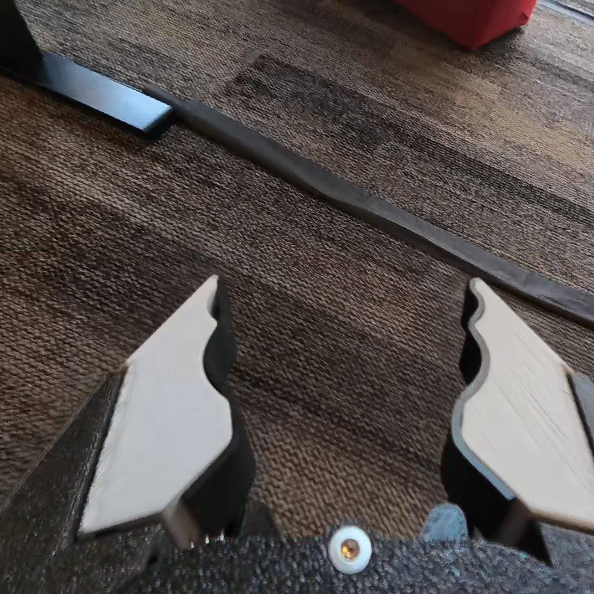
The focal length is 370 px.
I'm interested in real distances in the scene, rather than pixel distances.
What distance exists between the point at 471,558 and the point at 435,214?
0.647 meters

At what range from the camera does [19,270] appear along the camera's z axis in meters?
0.537

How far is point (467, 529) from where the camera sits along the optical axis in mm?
65

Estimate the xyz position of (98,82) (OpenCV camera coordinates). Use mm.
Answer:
(-321, -356, 694)

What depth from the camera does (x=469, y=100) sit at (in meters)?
0.804

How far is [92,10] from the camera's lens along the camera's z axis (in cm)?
85.0

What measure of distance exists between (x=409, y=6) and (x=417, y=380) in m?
0.986

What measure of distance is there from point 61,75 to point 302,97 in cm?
40.7

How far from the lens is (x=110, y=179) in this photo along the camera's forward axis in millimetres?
623

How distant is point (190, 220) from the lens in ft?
1.941

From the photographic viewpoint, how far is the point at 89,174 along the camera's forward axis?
62.5 cm

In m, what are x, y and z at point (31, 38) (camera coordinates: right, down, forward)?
(-0.416, -0.413, 0.686)

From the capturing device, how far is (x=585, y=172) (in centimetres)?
71.0

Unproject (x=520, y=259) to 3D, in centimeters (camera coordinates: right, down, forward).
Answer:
(38.9, -6.4, 58.5)

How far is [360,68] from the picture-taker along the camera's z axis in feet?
2.718

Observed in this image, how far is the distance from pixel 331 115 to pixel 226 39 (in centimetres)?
30.2
